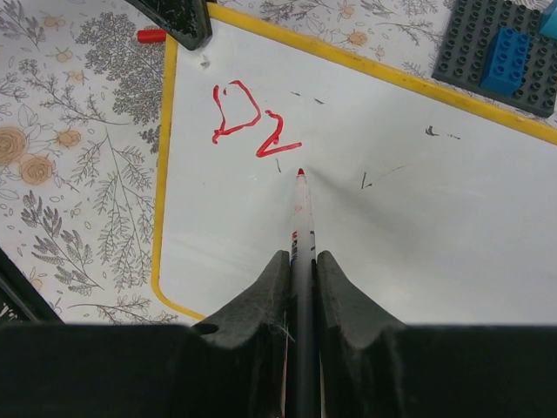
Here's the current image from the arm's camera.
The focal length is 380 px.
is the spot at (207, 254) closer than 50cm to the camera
Yes
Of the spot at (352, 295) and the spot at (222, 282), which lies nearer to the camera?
The spot at (352, 295)
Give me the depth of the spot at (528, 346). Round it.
3cm
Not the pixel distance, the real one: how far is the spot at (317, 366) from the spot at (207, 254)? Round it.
16cm
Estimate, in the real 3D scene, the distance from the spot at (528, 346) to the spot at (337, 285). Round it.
7cm
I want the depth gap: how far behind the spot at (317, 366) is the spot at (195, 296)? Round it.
18cm
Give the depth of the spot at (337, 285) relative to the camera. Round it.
10cm
